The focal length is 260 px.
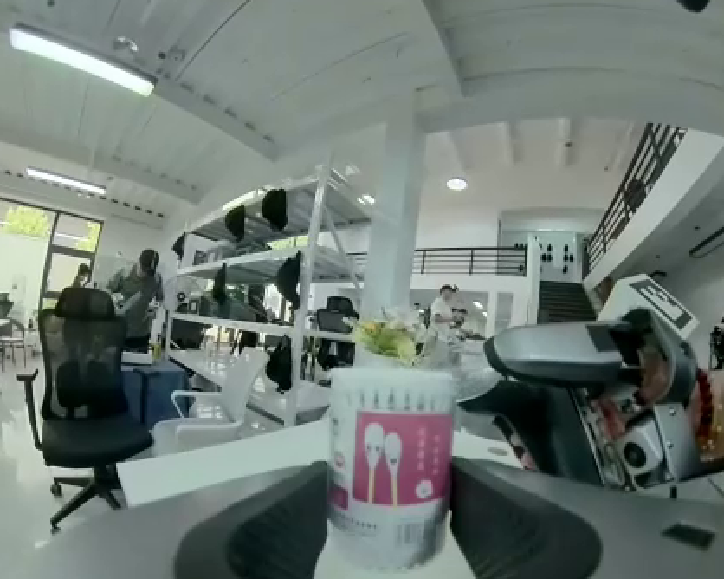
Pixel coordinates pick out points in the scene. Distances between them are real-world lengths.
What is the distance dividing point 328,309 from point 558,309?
4749mm

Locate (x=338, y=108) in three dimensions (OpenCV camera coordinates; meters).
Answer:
(-0.214, -1.543, 2.064)

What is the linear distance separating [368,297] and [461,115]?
4.622 ft

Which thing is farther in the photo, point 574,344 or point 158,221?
point 158,221

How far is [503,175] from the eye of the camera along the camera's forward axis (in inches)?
261.01

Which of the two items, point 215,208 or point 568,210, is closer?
point 215,208

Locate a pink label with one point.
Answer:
(390, 468)

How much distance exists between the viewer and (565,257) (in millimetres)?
6832

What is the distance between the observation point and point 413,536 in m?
0.068

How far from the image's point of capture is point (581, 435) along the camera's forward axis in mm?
135

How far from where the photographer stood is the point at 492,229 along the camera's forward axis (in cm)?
685.6

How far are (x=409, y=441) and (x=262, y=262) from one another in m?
1.613

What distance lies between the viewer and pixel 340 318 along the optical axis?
8.762ft

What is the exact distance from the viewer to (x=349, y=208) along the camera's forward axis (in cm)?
173.5

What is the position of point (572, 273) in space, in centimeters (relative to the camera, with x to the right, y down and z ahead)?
(640.0, -73.3, 666.5)

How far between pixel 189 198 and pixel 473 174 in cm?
699.2

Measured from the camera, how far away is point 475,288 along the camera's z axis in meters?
6.442

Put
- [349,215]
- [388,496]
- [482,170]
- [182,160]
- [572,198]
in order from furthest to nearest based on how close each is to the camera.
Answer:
[482,170] > [572,198] > [182,160] > [349,215] > [388,496]
